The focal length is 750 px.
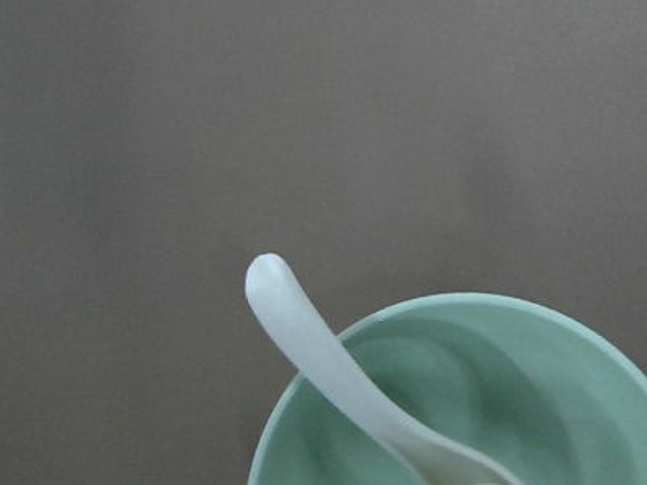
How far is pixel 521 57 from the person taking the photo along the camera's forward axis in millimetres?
301

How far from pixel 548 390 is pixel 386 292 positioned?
73mm

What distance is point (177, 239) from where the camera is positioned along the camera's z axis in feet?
1.038

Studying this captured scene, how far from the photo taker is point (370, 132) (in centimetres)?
30.8

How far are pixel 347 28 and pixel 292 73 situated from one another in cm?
3.1

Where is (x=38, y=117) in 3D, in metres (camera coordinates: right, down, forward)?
(-0.126, -0.056, 0.342)

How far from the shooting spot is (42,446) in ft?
1.018

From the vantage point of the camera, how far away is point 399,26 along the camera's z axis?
0.315 meters

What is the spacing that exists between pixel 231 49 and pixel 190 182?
62 mm

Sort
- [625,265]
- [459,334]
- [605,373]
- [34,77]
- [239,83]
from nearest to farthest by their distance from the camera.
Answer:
[605,373], [459,334], [625,265], [239,83], [34,77]

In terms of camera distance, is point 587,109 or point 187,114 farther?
point 187,114

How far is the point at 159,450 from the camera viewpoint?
300 millimetres

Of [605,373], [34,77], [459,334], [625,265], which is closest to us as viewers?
[605,373]

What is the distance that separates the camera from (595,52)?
0.295 m

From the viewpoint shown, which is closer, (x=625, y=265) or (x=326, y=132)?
(x=625, y=265)

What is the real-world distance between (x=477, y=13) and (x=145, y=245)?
0.170 metres

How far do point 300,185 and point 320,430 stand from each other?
10.1 centimetres

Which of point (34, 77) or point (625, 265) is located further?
point (34, 77)

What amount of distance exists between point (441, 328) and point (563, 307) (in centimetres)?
5.7

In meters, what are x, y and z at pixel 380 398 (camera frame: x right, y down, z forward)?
(0.016, 0.044, 0.216)

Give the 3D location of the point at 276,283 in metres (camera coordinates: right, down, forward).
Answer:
(-0.012, 0.010, 0.198)

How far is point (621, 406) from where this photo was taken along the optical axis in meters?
0.233

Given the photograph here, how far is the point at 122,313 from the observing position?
0.315 meters
